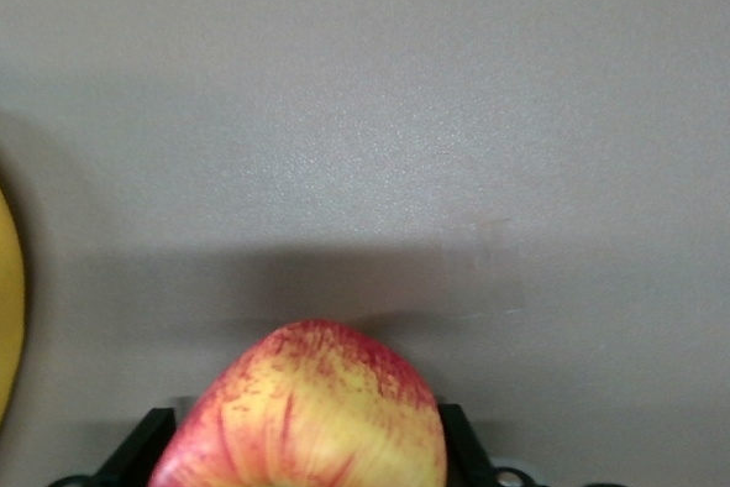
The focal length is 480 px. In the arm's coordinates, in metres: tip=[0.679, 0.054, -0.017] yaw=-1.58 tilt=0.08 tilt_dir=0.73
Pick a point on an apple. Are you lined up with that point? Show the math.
Apple: pixel (311, 433)
Where the gripper would land: (308, 419)
Error right in the image ≈ 0.010 m
Error up in the image ≈ 0.025 m (measured in the arm's xy plane; from this camera angle, the point appears below the landing spot)
Image right, in the arm's axes = (cos(yaw), sin(yaw)) = (cos(-1.58), sin(-1.58)) = (-0.009, -1.000)
Image up, in the arm's axes = (-sin(yaw), cos(yaw)) = (1.000, -0.009)
Move = error right × image right + error up × image up = 0.010 × (-0.009, -1.000) + 0.025 × (1.000, -0.009) = (0.025, -0.010) m
Goal = tip + move = (0.679, 0.054) + (0.025, -0.010) = (0.704, 0.044) m
Distance to move = √(0.025² + (-0.010)²) = 0.027 m
Lined up (within 0.02 m)? 0.027 ≥ 0.02, so no
